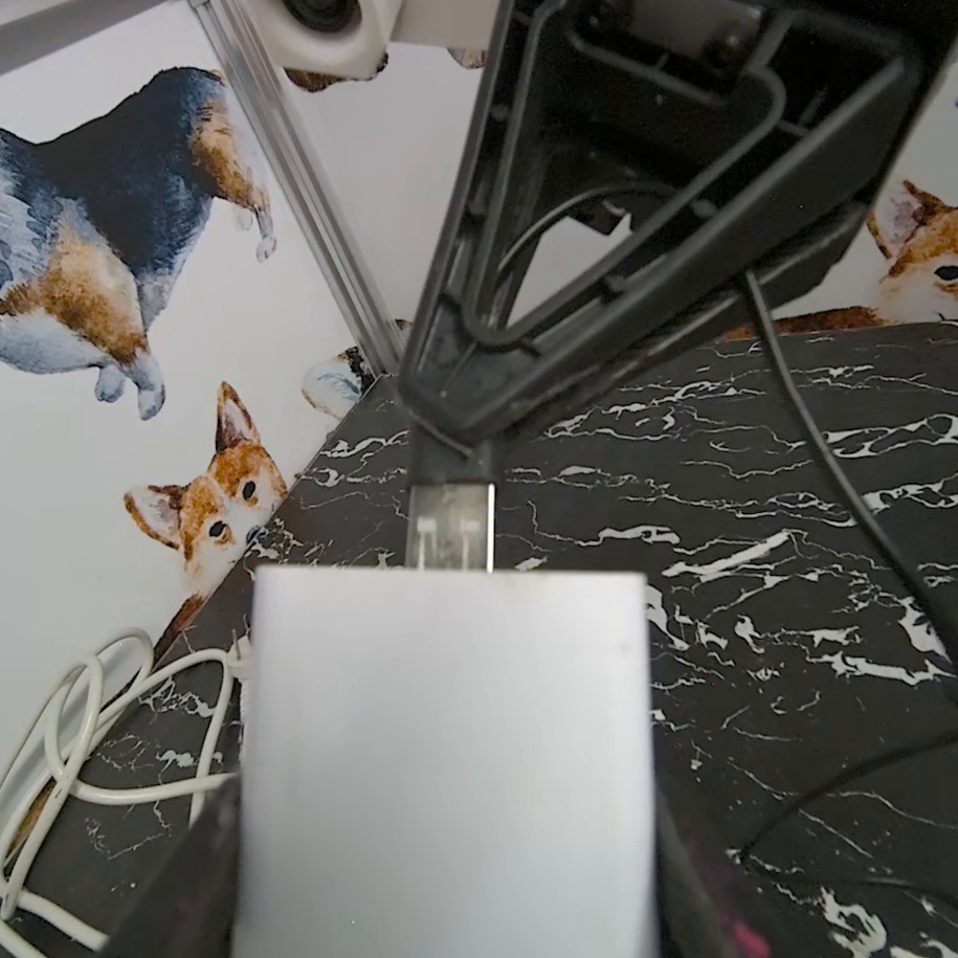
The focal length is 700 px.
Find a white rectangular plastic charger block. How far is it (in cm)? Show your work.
Position in the image: (447, 920)
Endpoints: (243, 812), (652, 812)
Span in the image = 652 − 243 = 409 px
Physical span ≈ 4.1 cm
Depth = focal length × physical span ÷ span in the image = 700 × 4.1 ÷ 409 = 7.0 cm
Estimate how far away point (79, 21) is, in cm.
55.1
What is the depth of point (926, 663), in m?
0.324
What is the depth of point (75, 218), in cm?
54.5
